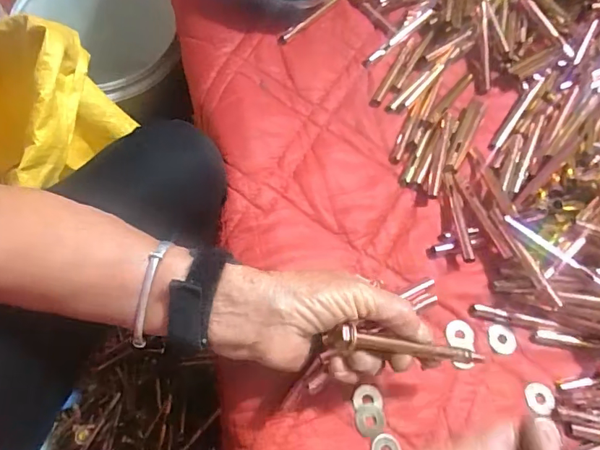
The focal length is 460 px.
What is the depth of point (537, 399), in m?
0.361
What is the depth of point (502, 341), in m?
0.373
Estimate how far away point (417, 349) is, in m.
0.293
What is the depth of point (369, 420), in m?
0.340
